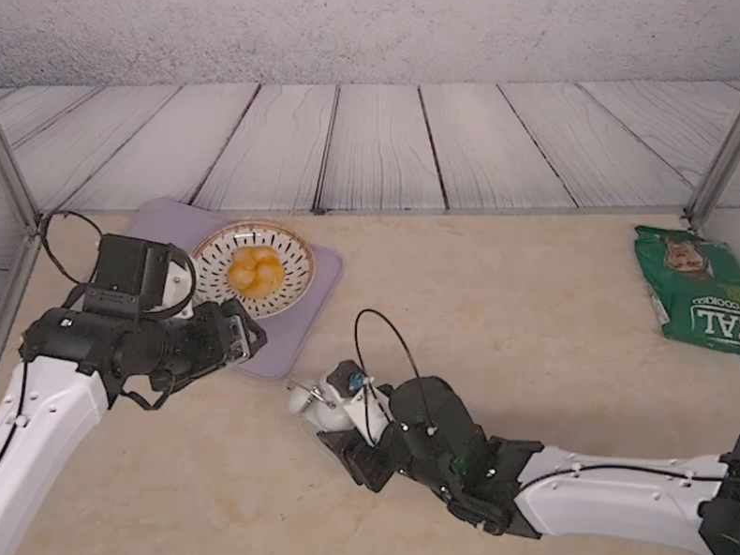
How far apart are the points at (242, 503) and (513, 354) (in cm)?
45.3
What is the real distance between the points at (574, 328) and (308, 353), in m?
0.409
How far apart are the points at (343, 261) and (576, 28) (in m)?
0.493
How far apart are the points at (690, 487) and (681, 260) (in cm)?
74.1
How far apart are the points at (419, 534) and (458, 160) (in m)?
0.606
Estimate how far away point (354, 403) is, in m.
0.732
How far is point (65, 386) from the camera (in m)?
0.523
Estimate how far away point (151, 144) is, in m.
1.163
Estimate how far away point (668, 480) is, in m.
0.518
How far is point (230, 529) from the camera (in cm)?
88.6
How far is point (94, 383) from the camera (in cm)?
53.2
